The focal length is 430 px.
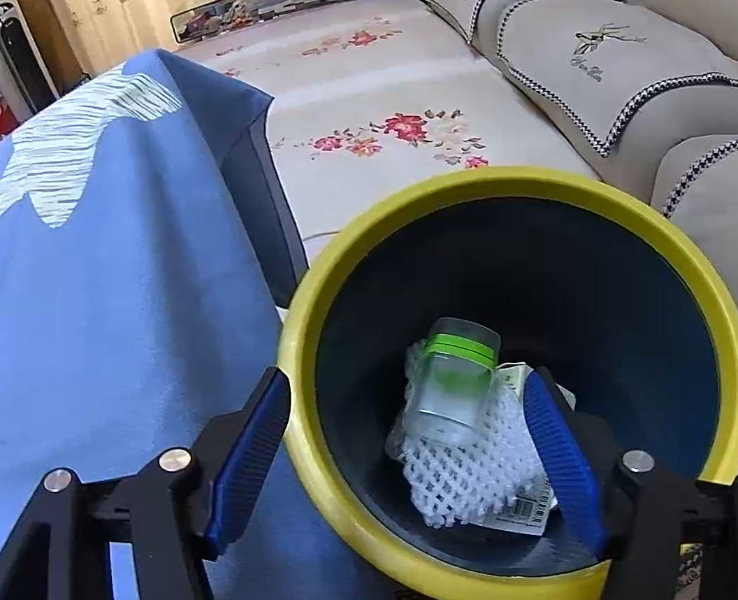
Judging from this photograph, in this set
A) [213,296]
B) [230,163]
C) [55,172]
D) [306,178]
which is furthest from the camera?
[306,178]

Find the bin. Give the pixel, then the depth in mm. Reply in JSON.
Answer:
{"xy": [718, 300], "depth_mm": 163}

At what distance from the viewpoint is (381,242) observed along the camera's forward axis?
0.758ft

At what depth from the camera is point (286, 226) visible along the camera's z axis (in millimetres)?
509

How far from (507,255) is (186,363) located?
0.640 feet

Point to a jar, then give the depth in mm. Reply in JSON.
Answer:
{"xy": [455, 380], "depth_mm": 253}

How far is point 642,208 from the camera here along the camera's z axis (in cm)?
20.2

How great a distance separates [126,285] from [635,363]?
29.2cm

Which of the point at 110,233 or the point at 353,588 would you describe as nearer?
the point at 353,588

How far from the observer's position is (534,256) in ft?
0.84

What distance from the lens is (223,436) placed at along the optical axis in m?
0.09

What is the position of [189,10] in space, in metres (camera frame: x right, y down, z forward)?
(-1.075, -1.613, 1.890)

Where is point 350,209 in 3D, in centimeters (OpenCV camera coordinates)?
(-4.1, -19.2, 90.1)

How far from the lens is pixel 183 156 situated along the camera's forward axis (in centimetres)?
25.4

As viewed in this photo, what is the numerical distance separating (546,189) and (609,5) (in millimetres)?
1096

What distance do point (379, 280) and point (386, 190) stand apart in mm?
717

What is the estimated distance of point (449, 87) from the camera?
3.743ft

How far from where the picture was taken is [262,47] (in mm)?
1586

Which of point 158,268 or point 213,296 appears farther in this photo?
point 213,296
